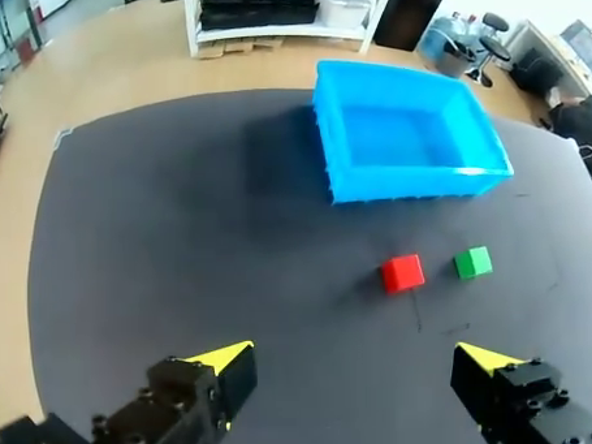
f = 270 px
[INFO] pixel (370, 117) depth value: 342 mm
[INFO] line length pixel (370, 117) to pixel (129, 333): 383 mm
[INFO] pixel (129, 333) distance to camera: 222 mm
[INFO] camera depth of pixel (461, 46): 1439 mm
[INFO] pixel (536, 78) distance from lens: 1594 mm
[INFO] camera distance pixel (364, 77) minus pixel (134, 306): 73 mm
[INFO] depth at pixel (203, 219): 278 mm
